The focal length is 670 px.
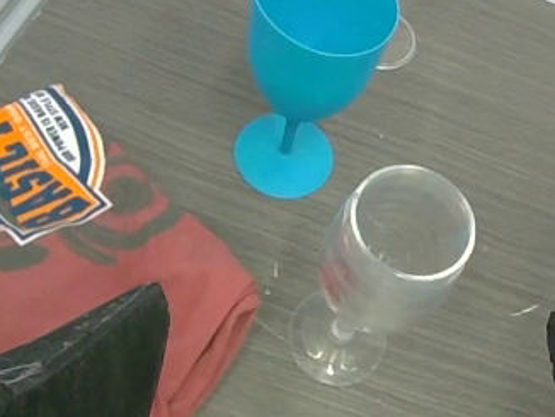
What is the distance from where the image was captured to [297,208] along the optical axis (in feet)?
1.604

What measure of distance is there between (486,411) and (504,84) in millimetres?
289

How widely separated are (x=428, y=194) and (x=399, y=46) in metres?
0.300

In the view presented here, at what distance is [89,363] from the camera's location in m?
0.111

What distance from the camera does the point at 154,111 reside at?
1.683ft

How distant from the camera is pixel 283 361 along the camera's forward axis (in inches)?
17.18

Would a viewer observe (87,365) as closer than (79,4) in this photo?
Yes

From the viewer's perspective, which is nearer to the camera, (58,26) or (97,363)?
(97,363)

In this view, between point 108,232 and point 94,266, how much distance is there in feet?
0.081

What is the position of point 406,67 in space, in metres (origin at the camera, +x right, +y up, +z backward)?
(0.110, 0.121, -0.564)

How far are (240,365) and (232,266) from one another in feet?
0.225

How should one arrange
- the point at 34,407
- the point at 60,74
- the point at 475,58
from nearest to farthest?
the point at 34,407, the point at 60,74, the point at 475,58

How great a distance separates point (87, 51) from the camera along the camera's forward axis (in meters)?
0.530

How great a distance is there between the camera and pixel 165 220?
16.96 inches

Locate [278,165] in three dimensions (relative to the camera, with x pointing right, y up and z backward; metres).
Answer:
(0.002, 0.031, -0.500)

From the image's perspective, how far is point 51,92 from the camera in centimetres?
48.6

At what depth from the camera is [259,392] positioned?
42.5 cm

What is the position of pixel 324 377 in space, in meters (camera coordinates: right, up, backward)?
(0.031, -0.111, -0.434)

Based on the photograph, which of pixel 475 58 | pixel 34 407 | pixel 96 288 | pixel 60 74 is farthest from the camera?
pixel 475 58

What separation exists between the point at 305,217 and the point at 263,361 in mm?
111

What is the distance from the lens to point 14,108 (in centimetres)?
46.7

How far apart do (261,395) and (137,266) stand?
112 mm

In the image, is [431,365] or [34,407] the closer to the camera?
[34,407]
